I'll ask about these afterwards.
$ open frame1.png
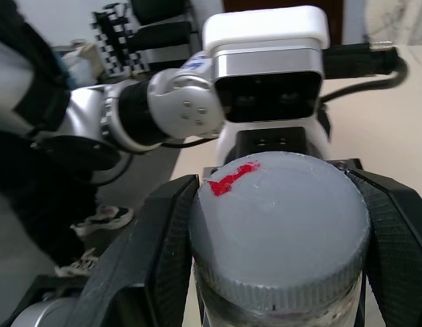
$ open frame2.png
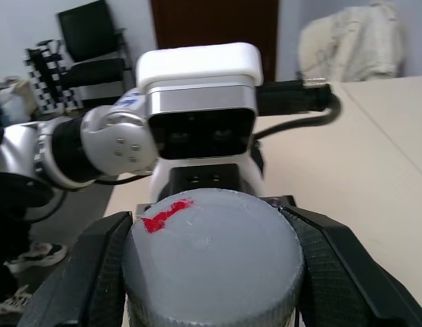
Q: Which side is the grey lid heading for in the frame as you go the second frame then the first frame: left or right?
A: Right
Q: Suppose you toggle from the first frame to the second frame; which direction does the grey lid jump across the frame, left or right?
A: Left
